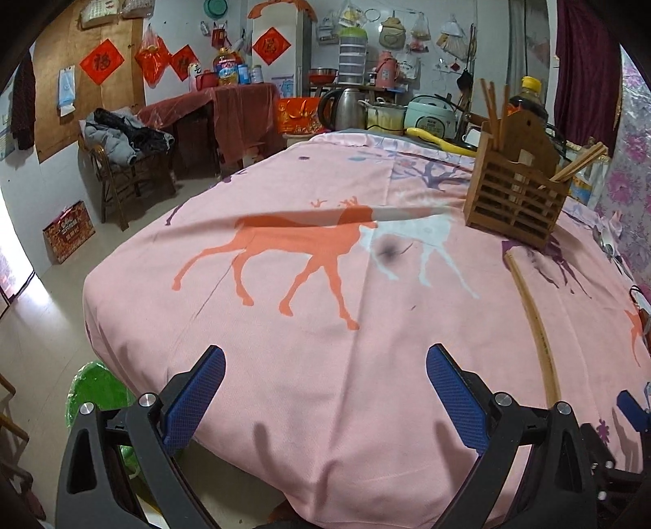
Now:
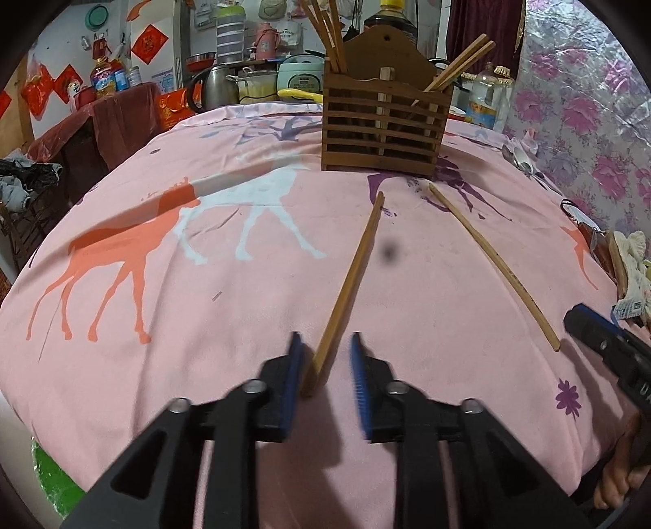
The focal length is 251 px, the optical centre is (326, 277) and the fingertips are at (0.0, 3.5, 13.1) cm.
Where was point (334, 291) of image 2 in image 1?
[486, 325]
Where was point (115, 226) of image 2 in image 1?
[294, 220]
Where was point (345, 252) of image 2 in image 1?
[490, 299]
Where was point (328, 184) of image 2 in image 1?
[474, 240]
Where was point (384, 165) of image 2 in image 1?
[511, 233]
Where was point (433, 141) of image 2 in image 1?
[548, 222]
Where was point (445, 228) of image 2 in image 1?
[548, 295]
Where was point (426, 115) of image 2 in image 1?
[546, 199]
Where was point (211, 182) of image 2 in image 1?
[386, 211]
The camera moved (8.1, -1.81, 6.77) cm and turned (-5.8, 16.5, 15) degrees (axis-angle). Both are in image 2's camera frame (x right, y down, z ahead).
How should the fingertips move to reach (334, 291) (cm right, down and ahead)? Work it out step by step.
In image 1: (486, 325)
Lens distortion: too large to triangulate
Estimated depth ≈ 15.4 cm
Right of the camera = (x - centre x) × depth / focal length = (334 - 326) × 15.4 / 251 = 0.5 cm
Down from the camera = (y - centre y) × depth / focal length = (291 - 277) × 15.4 / 251 = 0.9 cm
Offset = (right, down, depth) - fingertips = (0.5, 0.9, 15.4) - (0.0, 3.5, 13.1) = (0.5, -2.6, 2.3) cm
Would closing now pinch that exact spot? no
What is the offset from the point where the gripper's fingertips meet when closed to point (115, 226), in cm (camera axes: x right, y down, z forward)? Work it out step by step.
In image 1: (294, 220)
Lens distortion: too large to triangulate
Estimated depth ≈ 18.4 cm
Right of the camera ≈ -21.6 cm
Down from the camera ≈ -5.2 cm
Offset = (right, down, depth) - fingertips = (-21.6, -5.2, 18.4) - (0.0, 3.5, 13.1) = (-21.6, -8.7, 5.3) cm
Would closing now pinch that exact spot? no
